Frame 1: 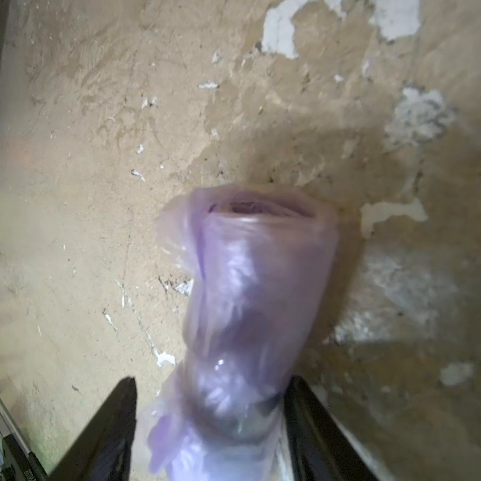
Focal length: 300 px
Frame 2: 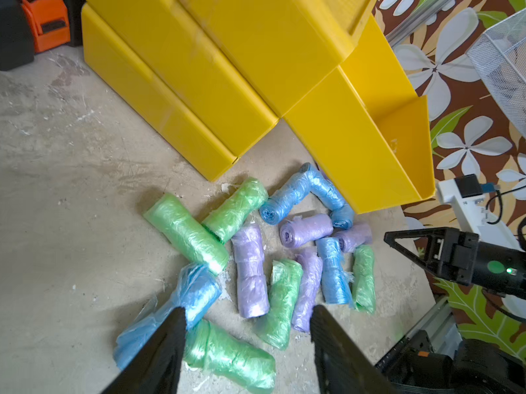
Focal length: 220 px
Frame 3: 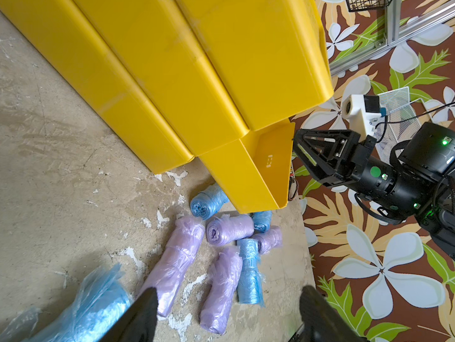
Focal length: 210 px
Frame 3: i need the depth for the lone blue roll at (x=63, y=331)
Measured from the camera, the lone blue roll at (x=63, y=331) is 15.2cm away.

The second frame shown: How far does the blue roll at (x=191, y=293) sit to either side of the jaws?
Seen from the wrist camera, the blue roll at (x=191, y=293) is offset from the fingertips by 6.1cm to the left.

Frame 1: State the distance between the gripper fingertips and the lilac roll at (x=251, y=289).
The straight-line distance between the gripper tips and the lilac roll at (x=251, y=289) is 4.0cm.

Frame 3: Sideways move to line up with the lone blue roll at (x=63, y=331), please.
Measured left/right from the fingertips, the lone blue roll at (x=63, y=331) sits 12.2cm to the left.

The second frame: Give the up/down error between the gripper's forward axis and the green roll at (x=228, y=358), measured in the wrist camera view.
To line the gripper up with the green roll at (x=228, y=358) in its own frame, it must move 15.5cm down.

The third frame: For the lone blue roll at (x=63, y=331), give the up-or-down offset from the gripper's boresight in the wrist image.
The TCP, moving up or down in the tool frame to center on the lone blue roll at (x=63, y=331), needs to go 7.2cm down.

